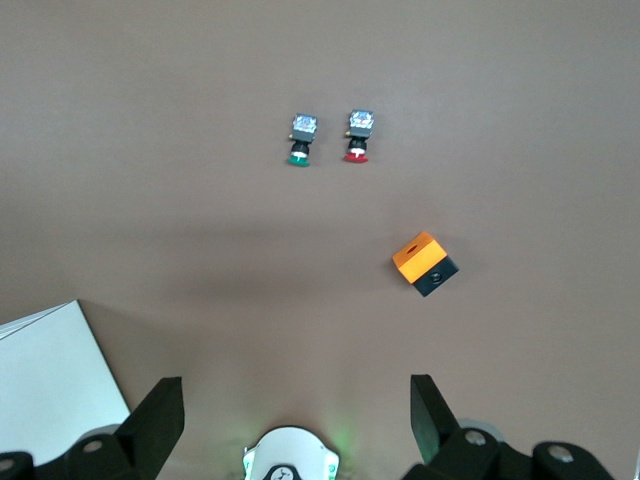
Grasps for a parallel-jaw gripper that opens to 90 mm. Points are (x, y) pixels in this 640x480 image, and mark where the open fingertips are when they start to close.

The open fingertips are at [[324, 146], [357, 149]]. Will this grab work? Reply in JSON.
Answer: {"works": false, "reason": "finger_hits_object"}

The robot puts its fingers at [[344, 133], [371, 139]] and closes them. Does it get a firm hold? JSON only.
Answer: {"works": true}

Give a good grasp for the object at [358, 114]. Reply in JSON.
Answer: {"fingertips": [[340, 135], [374, 139]]}

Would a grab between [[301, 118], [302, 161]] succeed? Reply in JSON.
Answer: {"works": false, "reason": "too_narrow"}

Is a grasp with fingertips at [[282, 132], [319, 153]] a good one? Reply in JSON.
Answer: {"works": true}

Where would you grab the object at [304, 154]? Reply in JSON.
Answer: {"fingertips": [[286, 136], [319, 144]]}

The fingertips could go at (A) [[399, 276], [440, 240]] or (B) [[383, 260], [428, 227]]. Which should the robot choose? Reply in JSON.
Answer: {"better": "A", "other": "slips"}

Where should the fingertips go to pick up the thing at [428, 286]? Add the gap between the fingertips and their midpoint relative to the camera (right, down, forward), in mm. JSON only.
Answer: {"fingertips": [[403, 281], [447, 246]], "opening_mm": 90, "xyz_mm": [167, 37, 627]}

